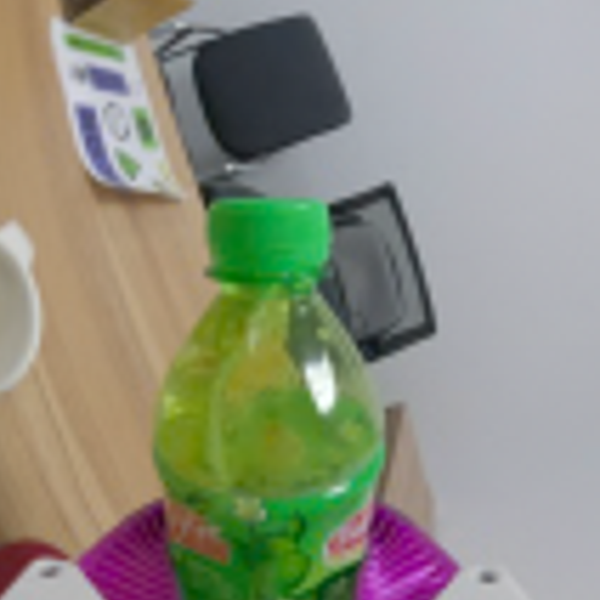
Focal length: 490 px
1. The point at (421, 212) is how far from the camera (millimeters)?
1503
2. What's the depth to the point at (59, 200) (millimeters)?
329
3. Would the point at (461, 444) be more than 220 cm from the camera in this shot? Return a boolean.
false
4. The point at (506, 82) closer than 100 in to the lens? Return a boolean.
true
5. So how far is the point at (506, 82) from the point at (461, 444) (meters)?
1.233
